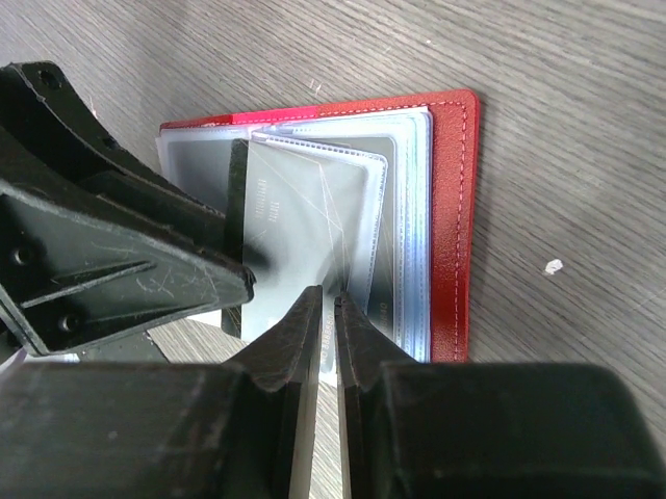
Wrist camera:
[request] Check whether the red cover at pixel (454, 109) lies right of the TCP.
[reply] yes
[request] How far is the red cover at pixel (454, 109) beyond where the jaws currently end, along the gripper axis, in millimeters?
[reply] 28 millimeters
